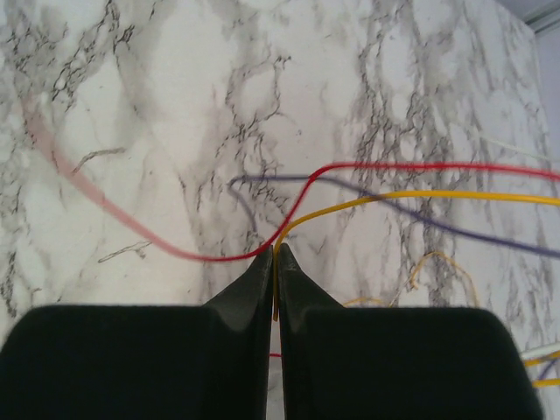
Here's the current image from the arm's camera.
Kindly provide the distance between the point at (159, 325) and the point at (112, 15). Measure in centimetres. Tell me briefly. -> Measured point to point, the point at (159, 325) and the point at (112, 15) are 23.6 centimetres apart.
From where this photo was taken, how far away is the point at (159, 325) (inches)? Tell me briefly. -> The estimated depth of the point at (159, 325) from the camera is 1.3 inches.
